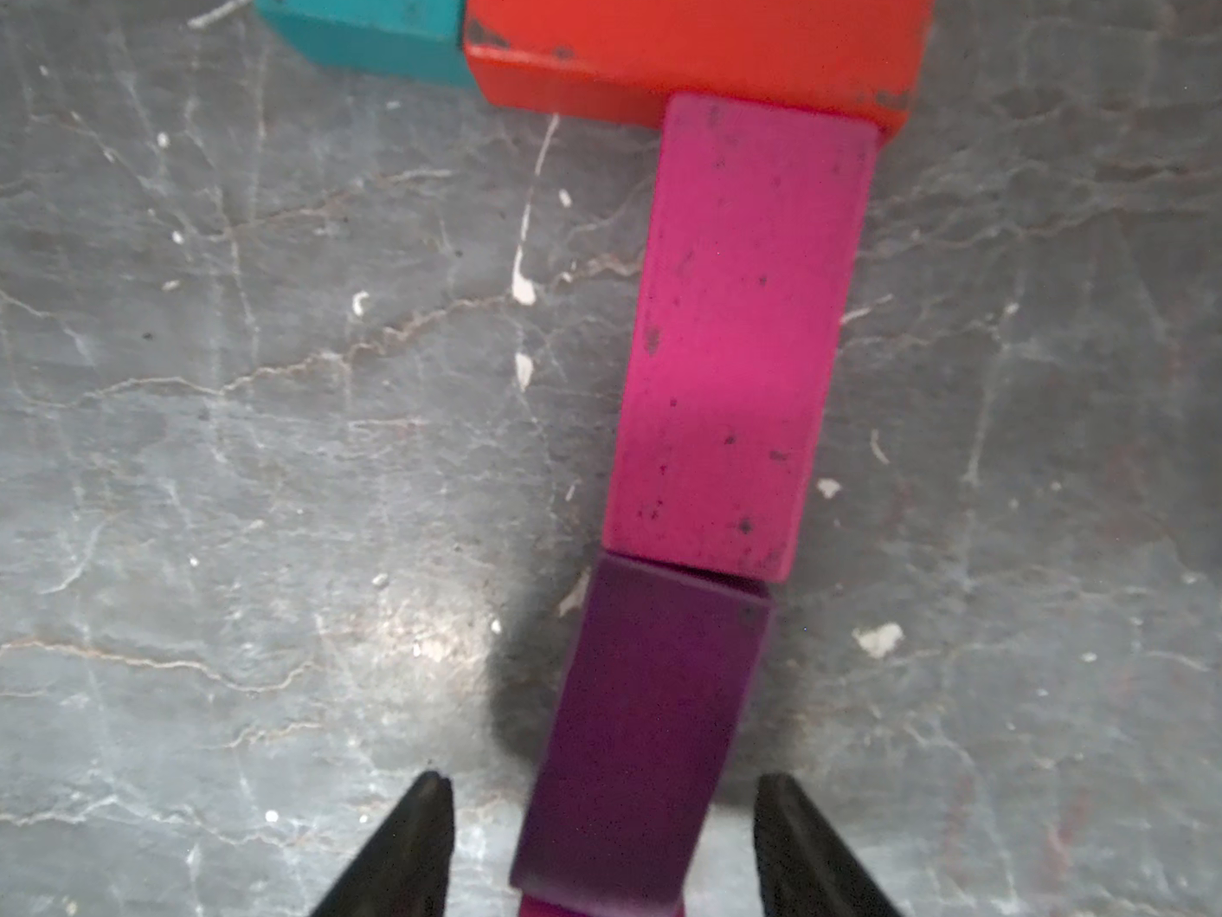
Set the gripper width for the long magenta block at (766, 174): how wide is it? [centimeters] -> ~2.8 centimetres
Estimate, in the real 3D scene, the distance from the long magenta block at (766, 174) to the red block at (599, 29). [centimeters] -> ~2.8 centimetres
